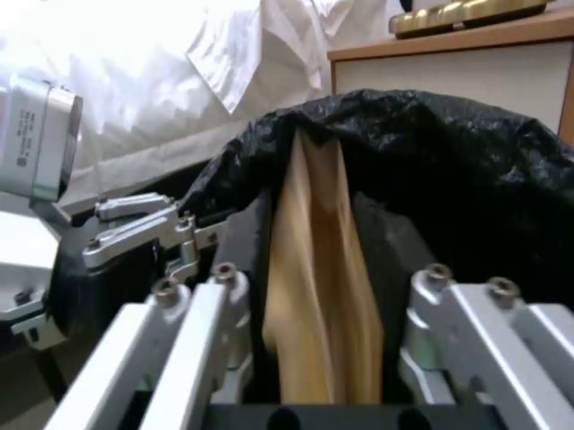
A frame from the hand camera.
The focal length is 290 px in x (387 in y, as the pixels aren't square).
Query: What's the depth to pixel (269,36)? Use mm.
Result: 468
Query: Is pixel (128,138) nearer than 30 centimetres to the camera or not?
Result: nope
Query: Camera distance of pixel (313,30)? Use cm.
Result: 54.7
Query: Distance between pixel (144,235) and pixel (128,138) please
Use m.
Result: 0.380
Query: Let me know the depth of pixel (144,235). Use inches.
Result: 6.2
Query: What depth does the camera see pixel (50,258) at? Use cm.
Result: 14.5
